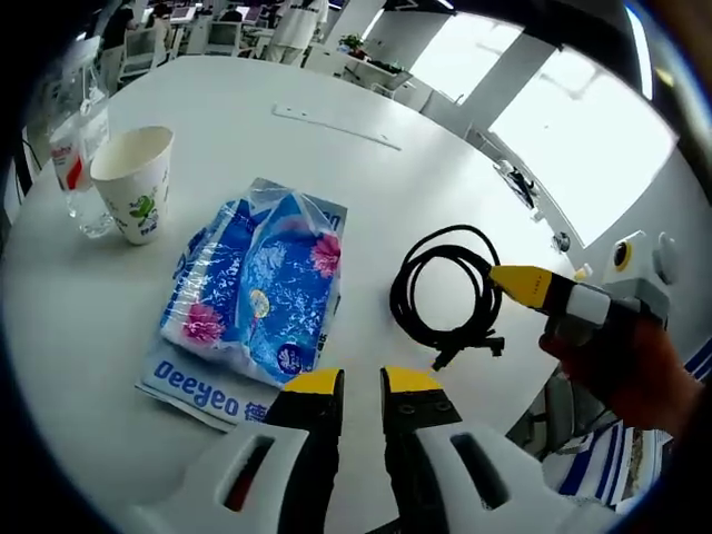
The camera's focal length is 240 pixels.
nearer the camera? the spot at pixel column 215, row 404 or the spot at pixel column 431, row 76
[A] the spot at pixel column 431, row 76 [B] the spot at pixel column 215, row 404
[B]
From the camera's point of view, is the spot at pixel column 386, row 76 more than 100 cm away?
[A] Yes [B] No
[A]
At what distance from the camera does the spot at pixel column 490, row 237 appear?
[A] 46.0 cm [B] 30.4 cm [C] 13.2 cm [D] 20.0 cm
[A]
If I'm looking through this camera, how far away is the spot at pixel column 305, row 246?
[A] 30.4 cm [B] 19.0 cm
[B]
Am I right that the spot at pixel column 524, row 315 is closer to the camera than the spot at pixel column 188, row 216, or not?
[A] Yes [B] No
[B]
